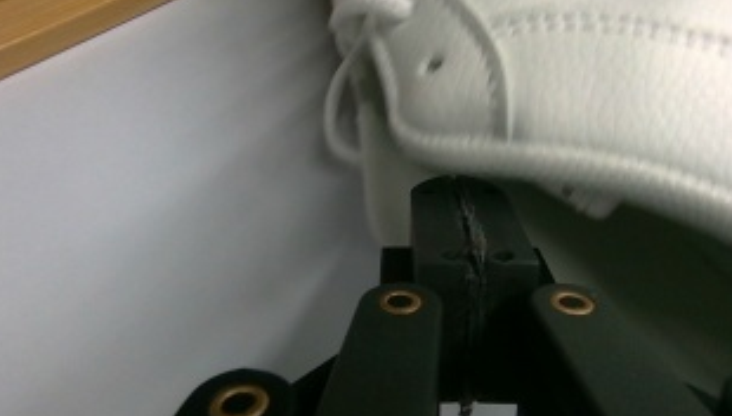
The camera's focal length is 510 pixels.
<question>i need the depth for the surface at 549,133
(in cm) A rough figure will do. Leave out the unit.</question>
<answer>8</answer>
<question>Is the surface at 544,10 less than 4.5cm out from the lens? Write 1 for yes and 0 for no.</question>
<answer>0</answer>
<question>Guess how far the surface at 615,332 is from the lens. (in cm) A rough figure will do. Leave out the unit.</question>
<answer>6</answer>
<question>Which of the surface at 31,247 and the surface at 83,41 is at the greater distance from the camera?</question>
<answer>surface at 83,41</answer>
